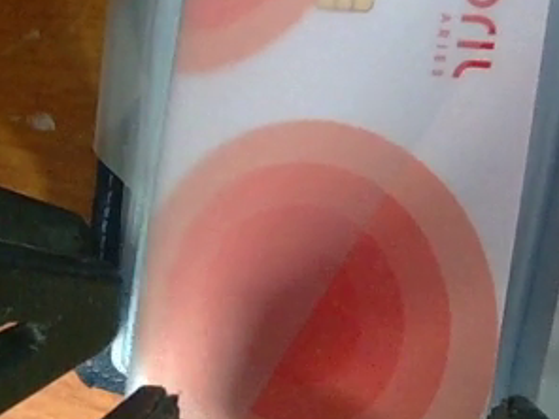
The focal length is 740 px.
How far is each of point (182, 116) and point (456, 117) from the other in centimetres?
4.2

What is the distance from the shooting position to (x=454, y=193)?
9.2 centimetres

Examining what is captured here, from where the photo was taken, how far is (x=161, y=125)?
0.119 meters

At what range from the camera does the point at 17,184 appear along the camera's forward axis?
0.519 ft

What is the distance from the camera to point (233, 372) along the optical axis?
0.348 feet

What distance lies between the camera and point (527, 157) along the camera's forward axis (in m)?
0.089

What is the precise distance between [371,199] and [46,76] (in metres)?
0.086

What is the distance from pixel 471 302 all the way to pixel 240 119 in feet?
0.137

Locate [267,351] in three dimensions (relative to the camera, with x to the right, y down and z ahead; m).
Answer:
(-0.002, 0.020, 0.103)

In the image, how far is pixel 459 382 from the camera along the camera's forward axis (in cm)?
9.1

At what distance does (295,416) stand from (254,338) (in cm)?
1.2

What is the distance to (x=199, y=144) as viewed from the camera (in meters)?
0.111

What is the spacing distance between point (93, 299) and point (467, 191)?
0.066 m

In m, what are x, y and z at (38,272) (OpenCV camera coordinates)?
(-0.036, 0.009, 0.115)

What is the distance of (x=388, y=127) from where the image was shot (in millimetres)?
97

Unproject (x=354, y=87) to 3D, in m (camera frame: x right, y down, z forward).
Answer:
(0.010, -0.017, 0.100)

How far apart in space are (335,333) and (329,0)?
4.6 cm

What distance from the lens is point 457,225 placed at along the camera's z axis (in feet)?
0.301
